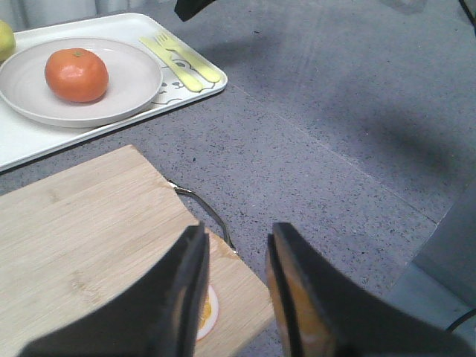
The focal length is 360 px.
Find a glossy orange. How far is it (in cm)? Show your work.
Pixel: (76, 76)
Opposite edges: (76, 48), (76, 101)
Span in pixels = 101 - 48 = 53 px
Physical span ~ 6.4 cm
Distance from the camera = focal length * physical span / span in pixels = 360 * 6.4 / 53 = 43.5 cm
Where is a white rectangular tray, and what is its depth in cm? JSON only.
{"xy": [27, 140], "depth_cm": 41.1}
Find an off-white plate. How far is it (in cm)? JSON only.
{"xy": [134, 72], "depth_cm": 54.1}
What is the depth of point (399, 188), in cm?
44.6
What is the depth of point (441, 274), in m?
1.258
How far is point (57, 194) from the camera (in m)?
0.351
